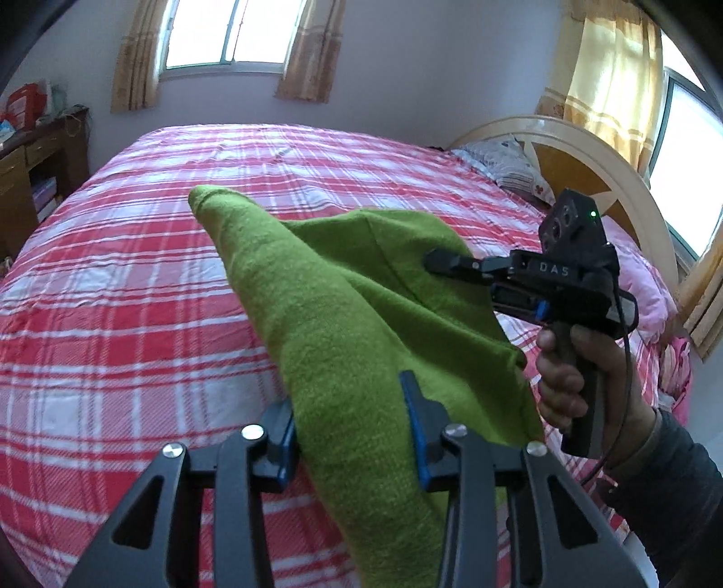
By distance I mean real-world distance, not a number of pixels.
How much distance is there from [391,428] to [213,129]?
1225 millimetres

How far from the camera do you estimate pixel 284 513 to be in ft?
0.433

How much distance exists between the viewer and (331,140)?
929 millimetres

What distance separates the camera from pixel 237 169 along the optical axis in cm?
51.0

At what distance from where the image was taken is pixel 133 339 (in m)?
0.184

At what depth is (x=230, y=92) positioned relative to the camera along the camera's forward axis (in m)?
1.371

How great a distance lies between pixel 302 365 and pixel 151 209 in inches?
16.50

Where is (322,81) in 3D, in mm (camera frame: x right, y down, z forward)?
(-220, -1619, 1467)

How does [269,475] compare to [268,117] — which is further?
[268,117]

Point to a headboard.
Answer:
(583,163)

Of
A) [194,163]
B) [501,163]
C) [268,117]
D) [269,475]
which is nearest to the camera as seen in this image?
[269,475]

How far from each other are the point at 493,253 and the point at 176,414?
21.20 inches

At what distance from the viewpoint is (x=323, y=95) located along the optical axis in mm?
1569

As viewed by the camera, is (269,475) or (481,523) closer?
(481,523)

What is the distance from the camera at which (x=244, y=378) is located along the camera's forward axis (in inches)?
7.64

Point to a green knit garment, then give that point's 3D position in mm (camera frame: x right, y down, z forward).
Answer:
[343,308], at (-4, 0, 109)

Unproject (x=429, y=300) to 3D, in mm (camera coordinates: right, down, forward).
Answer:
(57, -6, 202)

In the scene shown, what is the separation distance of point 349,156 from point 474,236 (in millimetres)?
486

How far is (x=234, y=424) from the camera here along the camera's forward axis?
166 mm
